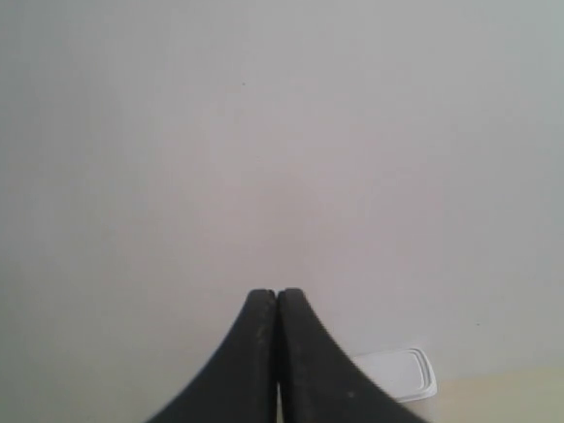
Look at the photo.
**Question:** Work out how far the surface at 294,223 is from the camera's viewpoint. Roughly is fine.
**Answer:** 72 centimetres

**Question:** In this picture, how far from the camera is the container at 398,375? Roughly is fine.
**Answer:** 69 centimetres

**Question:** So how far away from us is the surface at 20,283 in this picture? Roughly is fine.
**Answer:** 81 centimetres

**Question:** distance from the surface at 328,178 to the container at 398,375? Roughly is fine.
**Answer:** 30 centimetres

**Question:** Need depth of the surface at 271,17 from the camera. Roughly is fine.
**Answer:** 63 centimetres

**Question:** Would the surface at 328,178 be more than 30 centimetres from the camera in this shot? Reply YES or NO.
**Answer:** YES

